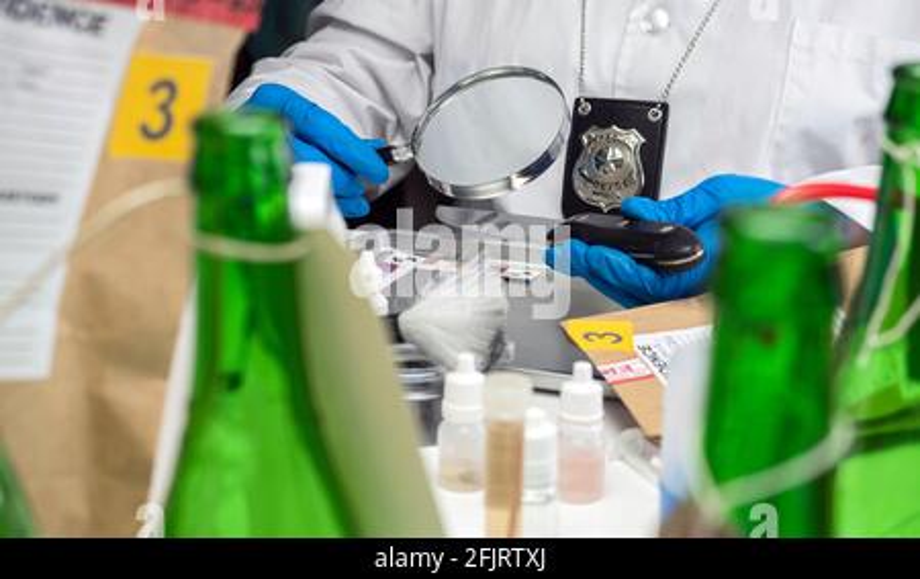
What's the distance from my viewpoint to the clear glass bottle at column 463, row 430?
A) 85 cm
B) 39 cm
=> A) 85 cm
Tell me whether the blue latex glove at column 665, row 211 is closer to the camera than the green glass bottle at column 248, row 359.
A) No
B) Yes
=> A) No
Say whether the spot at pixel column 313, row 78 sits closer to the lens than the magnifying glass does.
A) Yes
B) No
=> B) No
